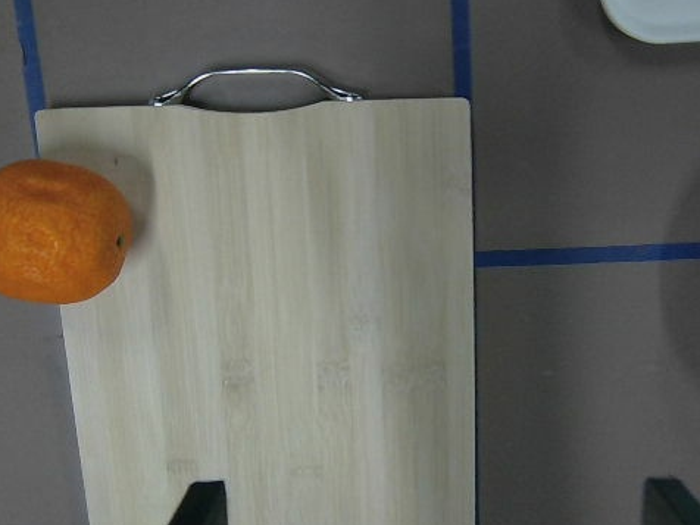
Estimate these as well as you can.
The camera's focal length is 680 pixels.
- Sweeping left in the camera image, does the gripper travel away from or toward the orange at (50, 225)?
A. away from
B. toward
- B.
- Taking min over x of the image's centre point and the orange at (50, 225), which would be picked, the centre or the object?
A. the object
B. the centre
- A.
